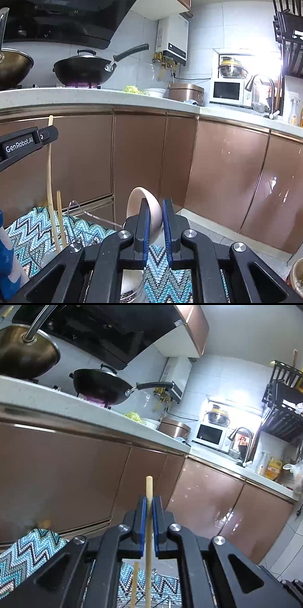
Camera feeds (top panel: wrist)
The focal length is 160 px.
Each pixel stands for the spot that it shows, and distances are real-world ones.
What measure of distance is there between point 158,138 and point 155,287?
597 millimetres

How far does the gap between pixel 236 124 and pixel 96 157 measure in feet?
2.382

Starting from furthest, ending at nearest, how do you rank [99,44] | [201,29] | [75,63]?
[201,29] > [99,44] > [75,63]

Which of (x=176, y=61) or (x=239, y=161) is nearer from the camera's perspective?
(x=239, y=161)

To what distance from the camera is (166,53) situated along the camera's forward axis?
122.3cm

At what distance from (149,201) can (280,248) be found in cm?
109.0

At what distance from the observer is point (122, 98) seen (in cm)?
52.6

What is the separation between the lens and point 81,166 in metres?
0.478

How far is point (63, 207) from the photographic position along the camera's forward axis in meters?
0.447

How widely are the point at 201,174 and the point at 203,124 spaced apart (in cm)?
31.3

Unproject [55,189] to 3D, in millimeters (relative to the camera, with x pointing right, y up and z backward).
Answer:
(-297, -110, -422)

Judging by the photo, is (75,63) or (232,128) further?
(232,128)

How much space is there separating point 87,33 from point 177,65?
1.035 meters

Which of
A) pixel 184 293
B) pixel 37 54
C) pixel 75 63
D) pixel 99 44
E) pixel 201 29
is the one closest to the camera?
pixel 184 293

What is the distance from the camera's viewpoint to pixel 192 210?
106.1cm

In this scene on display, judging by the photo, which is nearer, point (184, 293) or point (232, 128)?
point (184, 293)

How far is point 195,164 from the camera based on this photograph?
1002 mm

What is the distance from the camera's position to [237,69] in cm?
115.1

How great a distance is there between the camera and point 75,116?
427 mm

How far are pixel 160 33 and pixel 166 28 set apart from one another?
0.077 m

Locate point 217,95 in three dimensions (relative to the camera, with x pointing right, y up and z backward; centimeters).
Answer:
(60.0, 52.8, -134.8)

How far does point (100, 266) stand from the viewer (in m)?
0.050

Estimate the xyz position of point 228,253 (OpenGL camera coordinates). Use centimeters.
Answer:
(3.8, -4.9, -6.0)
